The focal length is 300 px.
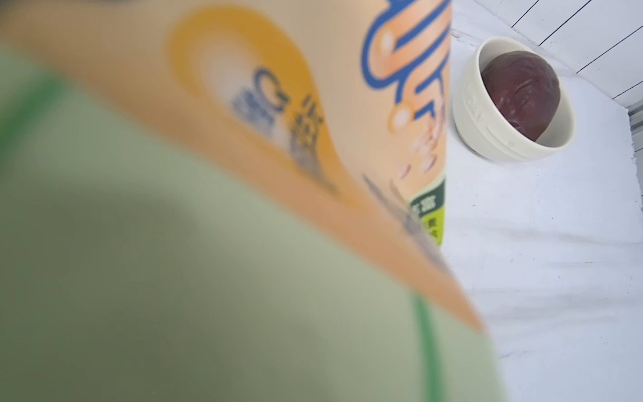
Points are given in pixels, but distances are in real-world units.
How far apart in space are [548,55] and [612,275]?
313mm

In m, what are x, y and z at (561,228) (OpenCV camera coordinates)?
(0.255, 0.027, 0.320)

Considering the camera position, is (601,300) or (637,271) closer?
(601,300)

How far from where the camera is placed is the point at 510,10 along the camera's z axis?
1.469 ft

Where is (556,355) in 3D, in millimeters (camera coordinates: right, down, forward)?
(203, 124, 259)

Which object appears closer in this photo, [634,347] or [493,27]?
[634,347]

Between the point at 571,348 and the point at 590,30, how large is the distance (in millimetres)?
416

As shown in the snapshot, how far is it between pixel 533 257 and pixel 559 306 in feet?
0.149

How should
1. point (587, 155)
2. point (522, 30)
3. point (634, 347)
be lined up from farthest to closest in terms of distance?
1. point (522, 30)
2. point (587, 155)
3. point (634, 347)

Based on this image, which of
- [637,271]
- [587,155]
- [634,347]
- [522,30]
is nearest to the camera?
[634,347]

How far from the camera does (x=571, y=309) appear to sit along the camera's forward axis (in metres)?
0.284

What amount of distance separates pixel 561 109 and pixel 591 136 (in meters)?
0.183

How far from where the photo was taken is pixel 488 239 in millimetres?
279

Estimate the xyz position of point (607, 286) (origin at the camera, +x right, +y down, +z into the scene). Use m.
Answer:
(0.296, 0.083, 0.312)

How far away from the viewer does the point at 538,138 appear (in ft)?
0.923

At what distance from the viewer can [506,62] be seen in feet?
0.891

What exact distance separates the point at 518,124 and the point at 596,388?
0.736 ft

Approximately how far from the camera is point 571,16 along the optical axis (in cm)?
42.9

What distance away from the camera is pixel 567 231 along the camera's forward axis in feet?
1.056

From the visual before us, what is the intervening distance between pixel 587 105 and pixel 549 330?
0.342 metres

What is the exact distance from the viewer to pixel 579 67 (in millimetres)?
468

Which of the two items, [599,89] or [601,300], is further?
[599,89]

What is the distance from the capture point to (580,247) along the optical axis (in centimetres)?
31.9
